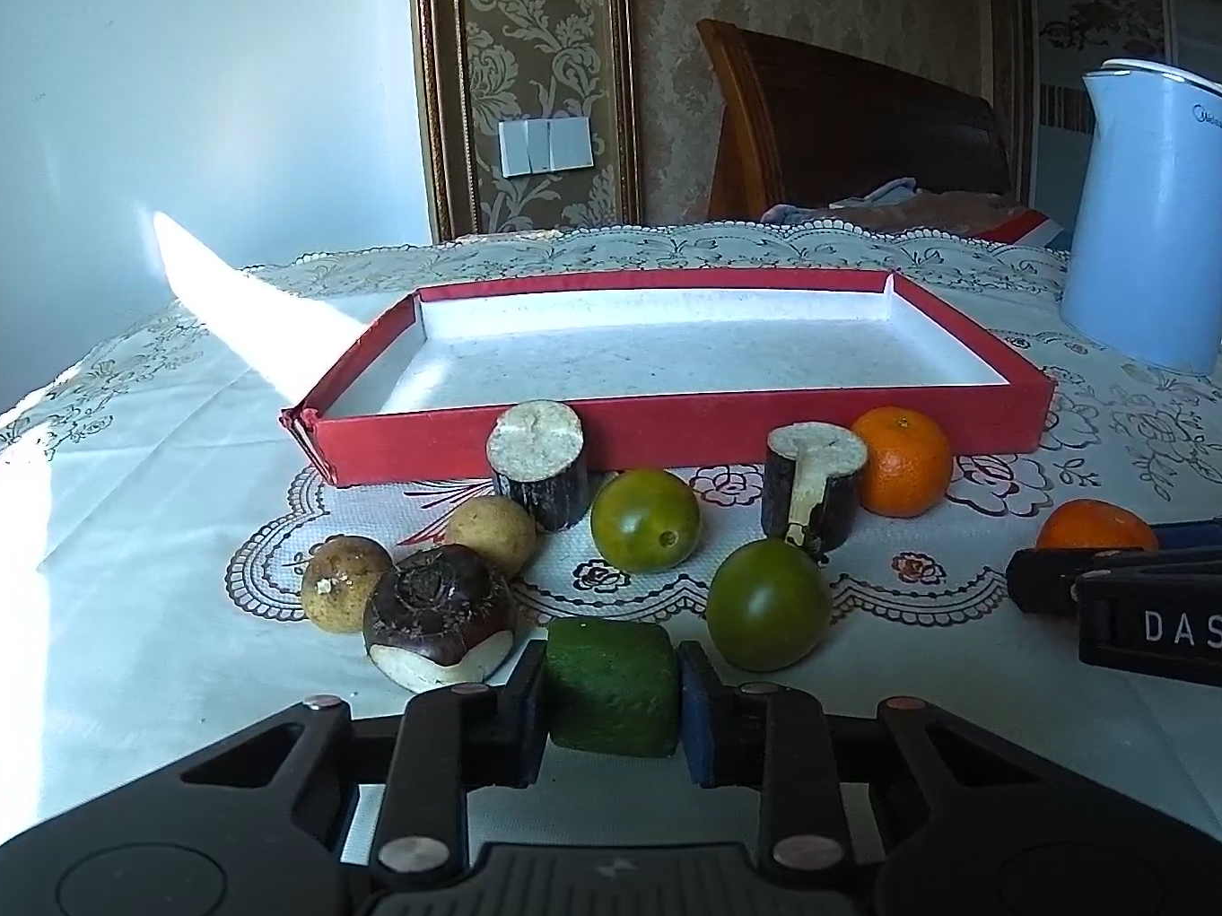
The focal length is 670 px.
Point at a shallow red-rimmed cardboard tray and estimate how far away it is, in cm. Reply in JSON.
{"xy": [772, 305], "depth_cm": 40.6}
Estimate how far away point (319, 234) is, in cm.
85.2
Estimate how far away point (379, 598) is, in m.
0.172
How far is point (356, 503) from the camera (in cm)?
25.2
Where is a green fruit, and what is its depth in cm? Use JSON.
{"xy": [766, 609], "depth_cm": 16.2}
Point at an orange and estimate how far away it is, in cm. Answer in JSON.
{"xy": [906, 471], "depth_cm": 21.5}
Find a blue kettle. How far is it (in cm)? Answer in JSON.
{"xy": [1156, 265], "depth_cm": 34.3}
